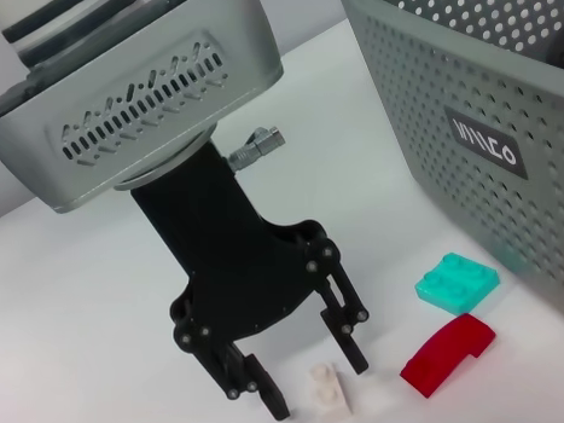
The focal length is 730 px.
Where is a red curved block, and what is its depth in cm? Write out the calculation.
Pixel: (446, 352)
Edges: (408, 383), (484, 323)
Size in pixels = sqrt((484 - 408)^2 + (383 - 323)^2) = 97 px
Actual size ≈ 4.8 cm
Depth = focal length * actual size / size in pixels = 730 * 4.8 / 97 = 36.1 cm
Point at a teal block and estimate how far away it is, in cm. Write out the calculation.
Pixel: (458, 282)
Edges: (435, 305), (479, 264)
Size in pixels = sqrt((479 - 435)^2 + (305 - 264)^2) = 60 px
Actual size ≈ 3.3 cm
Depth = focal length * actual size / size in pixels = 730 * 3.3 / 60 = 40.1 cm
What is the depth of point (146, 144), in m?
0.27
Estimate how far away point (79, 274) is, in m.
0.57
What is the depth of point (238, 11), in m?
0.26
